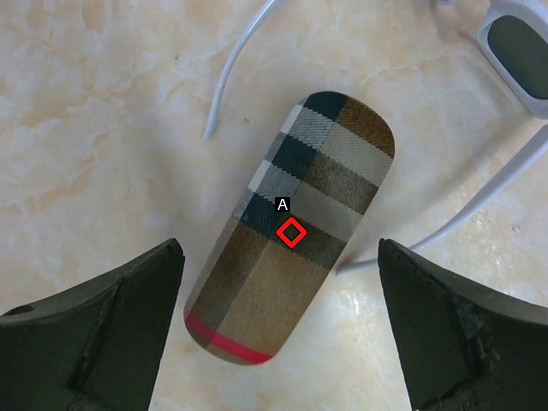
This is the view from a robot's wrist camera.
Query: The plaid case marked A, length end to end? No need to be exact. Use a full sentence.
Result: The estimate for the length of the plaid case marked A is 15 centimetres.
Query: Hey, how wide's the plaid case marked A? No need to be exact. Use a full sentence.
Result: From the image, the width of the plaid case marked A is estimated at 6 centimetres.
